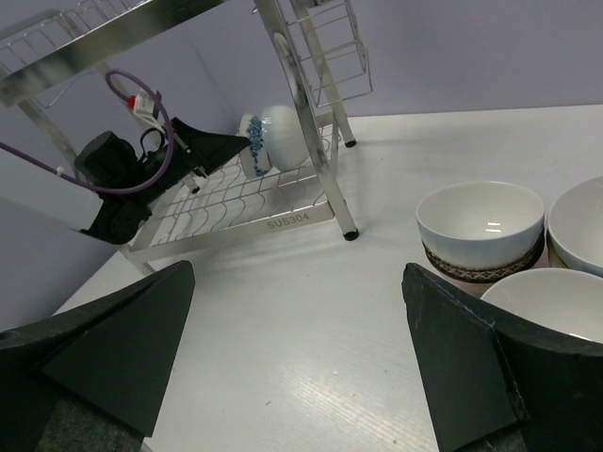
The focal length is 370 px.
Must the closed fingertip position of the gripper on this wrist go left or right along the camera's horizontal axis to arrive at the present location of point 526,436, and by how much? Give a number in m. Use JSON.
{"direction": "right", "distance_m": 0.045}

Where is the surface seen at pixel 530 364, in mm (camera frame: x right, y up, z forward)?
(38, -24, 62)

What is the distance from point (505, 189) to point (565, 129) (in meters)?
0.257

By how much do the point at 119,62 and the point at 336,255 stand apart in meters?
0.676

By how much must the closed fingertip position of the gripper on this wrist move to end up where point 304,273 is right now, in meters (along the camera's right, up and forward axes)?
(-0.001, -0.053, 0.390)

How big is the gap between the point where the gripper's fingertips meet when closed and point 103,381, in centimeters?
7.9

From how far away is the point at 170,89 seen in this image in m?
0.916

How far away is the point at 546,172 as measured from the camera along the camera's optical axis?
19.60 inches

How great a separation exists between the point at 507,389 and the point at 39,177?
0.542 meters

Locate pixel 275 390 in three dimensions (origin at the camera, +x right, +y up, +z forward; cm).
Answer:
(-3.9, -19.1, 42.4)

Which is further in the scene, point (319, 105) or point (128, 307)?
point (319, 105)

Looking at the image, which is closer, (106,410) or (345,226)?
(106,410)

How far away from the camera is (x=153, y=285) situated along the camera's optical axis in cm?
11.4

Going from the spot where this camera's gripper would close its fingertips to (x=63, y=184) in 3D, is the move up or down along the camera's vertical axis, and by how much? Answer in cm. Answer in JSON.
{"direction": "up", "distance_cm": 7.0}

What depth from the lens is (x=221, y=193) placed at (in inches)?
31.89

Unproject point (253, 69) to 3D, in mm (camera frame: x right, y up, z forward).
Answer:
(-135, 378, 899)

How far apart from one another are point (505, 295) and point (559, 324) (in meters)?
0.050

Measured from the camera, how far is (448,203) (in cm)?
40.9

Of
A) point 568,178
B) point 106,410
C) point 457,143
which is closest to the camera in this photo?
point 106,410

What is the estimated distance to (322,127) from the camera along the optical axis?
0.748 metres

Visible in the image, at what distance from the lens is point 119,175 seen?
529 millimetres

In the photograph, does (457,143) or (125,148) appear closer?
(125,148)

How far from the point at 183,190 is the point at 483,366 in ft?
2.885

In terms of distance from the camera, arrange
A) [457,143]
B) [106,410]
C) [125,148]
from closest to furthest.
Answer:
[106,410], [125,148], [457,143]

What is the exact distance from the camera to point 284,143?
623 mm

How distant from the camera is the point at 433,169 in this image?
1.953 feet
